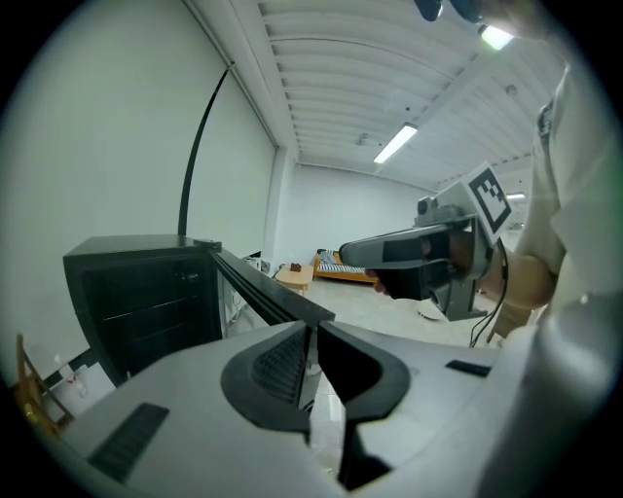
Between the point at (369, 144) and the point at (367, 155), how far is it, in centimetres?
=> 44.7
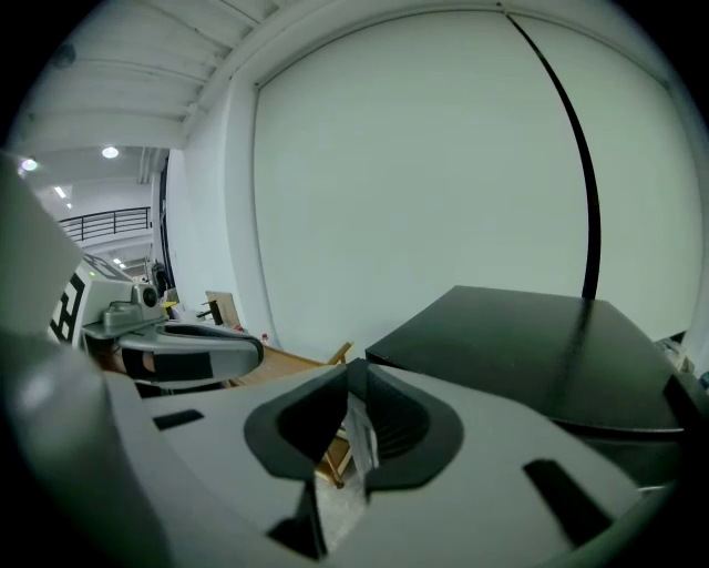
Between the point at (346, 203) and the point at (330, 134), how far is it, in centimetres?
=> 37.2
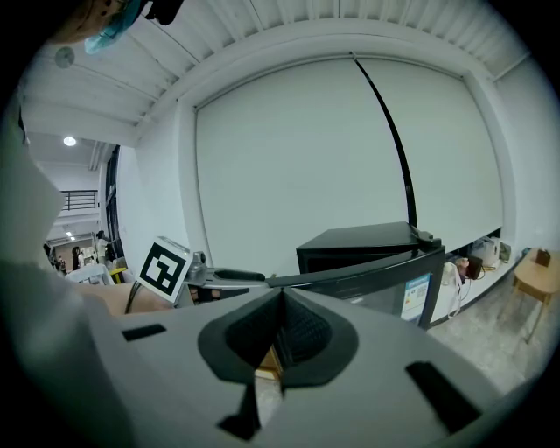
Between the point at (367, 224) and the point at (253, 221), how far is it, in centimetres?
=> 86.6
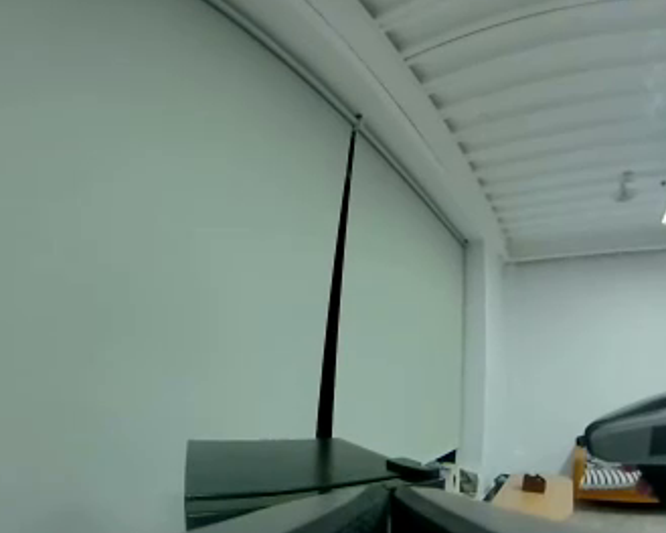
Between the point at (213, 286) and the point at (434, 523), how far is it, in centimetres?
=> 101.1
